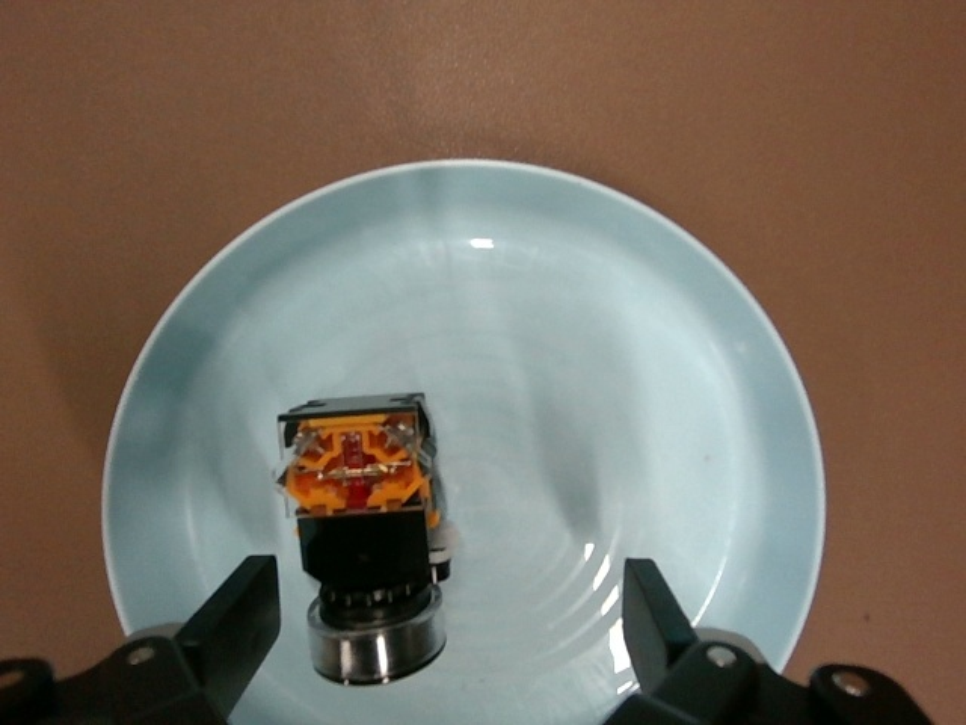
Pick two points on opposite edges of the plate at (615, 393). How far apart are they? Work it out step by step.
Physical size ~ 17.8 cm
Edge pixels: (110, 442), (817, 442)
Size in pixels = 817 - 110 = 707 px
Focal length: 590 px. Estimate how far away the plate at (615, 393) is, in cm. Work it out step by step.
Distance from the camera = focal length * physical size / size in pixels = 590 * 17.8 / 707 = 14.9 cm
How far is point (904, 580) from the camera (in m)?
0.18
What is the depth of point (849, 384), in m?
0.17
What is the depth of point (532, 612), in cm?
17.1
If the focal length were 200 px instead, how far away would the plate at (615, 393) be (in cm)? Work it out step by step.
Distance from the camera = focal length * physical size / size in pixels = 200 * 17.8 / 707 = 5.0 cm
